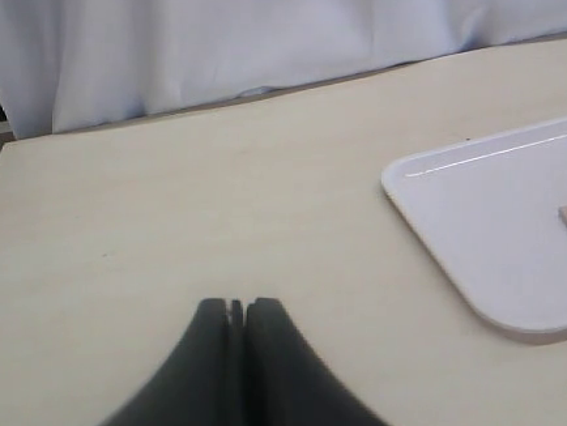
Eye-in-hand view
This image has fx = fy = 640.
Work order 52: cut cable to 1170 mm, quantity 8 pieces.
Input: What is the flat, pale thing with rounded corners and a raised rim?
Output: A tray
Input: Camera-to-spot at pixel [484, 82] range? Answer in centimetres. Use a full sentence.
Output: Along the camera's viewing axis, the spot at pixel [484, 82] is 62.7 cm out.
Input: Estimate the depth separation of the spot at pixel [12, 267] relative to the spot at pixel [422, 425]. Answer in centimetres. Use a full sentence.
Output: The extra depth of the spot at pixel [12, 267] over the spot at pixel [422, 425] is 17.0 cm.
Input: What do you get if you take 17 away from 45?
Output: Taking 17 away from 45 leaves 28.
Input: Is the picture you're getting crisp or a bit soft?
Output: A bit soft
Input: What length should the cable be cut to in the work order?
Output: The cable should be cut to 1170 mm.
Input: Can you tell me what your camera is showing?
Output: A pale wooden table with a whitish tray on the right, light fabric hanging behind it, and dark gripper fingers at the bottom.
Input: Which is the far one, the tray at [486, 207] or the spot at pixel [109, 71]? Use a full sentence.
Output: Comparing the spot at pixel [109, 71] and the tray at [486, 207], the more distant object is the spot at pixel [109, 71].
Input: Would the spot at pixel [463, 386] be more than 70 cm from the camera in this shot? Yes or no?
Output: No
